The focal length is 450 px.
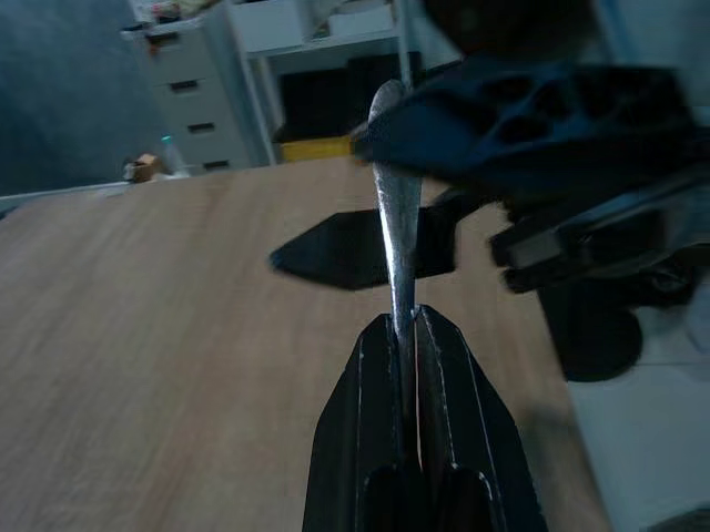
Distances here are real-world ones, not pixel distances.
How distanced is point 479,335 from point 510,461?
0.793 ft

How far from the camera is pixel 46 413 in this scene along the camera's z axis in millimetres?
317

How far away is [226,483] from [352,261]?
0.604ft

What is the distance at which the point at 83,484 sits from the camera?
0.268 meters

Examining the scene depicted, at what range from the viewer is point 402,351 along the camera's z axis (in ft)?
0.307

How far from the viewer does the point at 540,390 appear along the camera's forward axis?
0.260 m

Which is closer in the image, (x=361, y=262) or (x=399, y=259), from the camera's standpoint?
(x=399, y=259)

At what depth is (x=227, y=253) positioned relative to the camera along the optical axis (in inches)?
17.26

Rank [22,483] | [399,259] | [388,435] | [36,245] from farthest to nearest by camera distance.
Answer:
[36,245] → [22,483] → [399,259] → [388,435]

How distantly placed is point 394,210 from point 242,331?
0.274 m

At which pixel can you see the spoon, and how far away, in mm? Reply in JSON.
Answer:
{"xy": [397, 212], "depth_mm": 98}

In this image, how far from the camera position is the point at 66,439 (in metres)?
0.297

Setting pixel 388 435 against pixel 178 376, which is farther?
pixel 178 376

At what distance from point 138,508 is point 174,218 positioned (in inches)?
13.33

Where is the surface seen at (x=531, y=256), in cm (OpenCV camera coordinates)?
(4.9, -0.2, 12.6)

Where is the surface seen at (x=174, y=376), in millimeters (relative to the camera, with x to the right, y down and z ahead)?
(-130, 80, 325)

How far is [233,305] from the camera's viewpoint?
14.77 inches

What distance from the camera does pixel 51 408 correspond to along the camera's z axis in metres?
0.321
